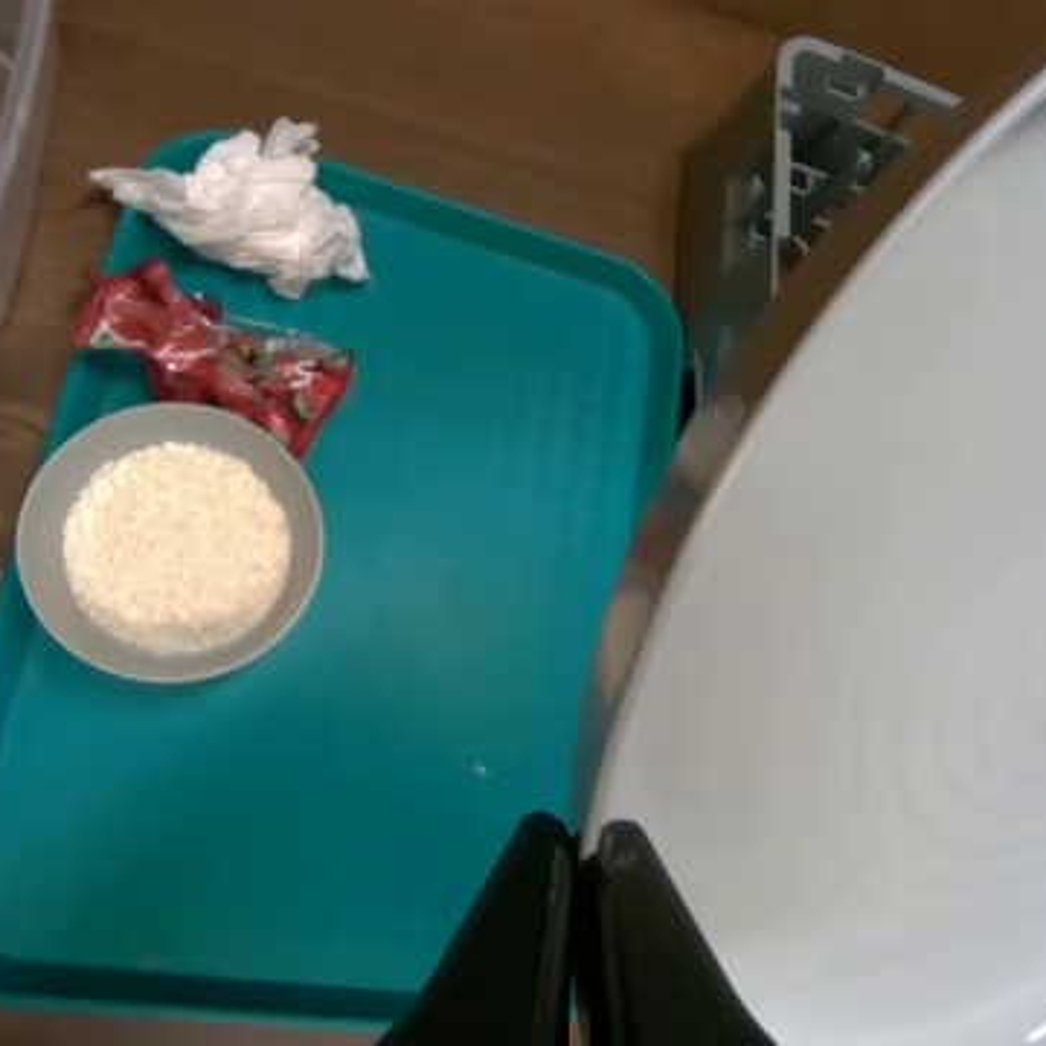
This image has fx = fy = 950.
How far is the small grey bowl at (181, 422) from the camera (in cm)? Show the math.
Actual size: about 12.1 cm
Opposite edges: (168, 405), (168, 681)
Size in the image = 681 - 405 = 276 px
Depth = focal length * actual size / size in the image = 950 * 12.1 / 276 = 41.6 cm
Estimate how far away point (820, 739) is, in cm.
11.7
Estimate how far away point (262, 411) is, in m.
0.431
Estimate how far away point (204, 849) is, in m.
0.412
